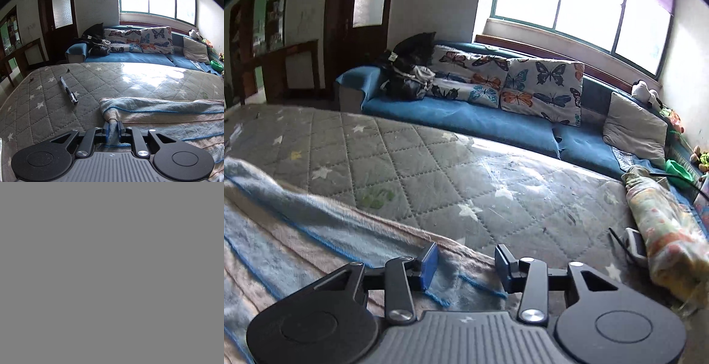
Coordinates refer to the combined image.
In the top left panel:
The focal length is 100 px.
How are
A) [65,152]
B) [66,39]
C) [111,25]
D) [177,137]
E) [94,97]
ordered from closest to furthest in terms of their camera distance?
1. [65,152]
2. [177,137]
3. [94,97]
4. [111,25]
5. [66,39]

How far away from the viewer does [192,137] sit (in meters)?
0.141

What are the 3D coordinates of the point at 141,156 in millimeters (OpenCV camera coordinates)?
(20, 39, 61)

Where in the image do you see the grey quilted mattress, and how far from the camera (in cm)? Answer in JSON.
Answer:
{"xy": [56, 112], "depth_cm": 20.3}

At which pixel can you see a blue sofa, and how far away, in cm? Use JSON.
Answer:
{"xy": [126, 57], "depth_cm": 120.4}

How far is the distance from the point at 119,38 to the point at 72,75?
1409mm

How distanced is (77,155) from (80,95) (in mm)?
193

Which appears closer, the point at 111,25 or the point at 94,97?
the point at 94,97

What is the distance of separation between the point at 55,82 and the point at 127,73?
0.740 ft

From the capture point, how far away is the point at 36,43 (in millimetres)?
1593

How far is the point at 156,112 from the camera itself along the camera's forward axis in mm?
187

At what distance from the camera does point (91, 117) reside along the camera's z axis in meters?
0.193

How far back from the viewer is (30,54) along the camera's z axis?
1810mm

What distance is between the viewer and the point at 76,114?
198 mm

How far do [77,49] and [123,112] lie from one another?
3.770 ft

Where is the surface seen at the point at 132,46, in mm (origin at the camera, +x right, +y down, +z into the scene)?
(284, -758, 1363)

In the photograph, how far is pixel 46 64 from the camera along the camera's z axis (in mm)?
2018

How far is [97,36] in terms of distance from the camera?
138.7cm

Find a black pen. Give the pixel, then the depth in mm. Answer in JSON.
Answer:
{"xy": [68, 91], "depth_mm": 239}

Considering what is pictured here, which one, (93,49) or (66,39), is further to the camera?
(66,39)
